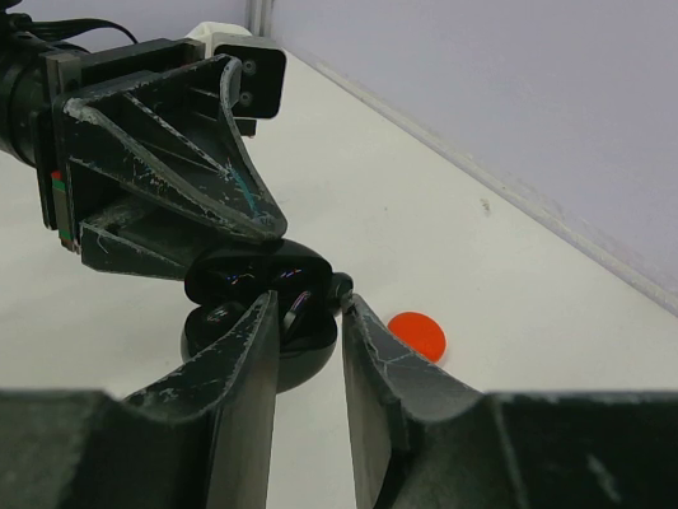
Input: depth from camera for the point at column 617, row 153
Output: roughly 49.5 cm
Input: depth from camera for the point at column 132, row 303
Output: roughly 38.7 cm
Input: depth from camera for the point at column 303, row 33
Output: roughly 75.2 cm
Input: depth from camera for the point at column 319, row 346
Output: roughly 15.1 cm
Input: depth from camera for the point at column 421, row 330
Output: roughly 40.5 cm
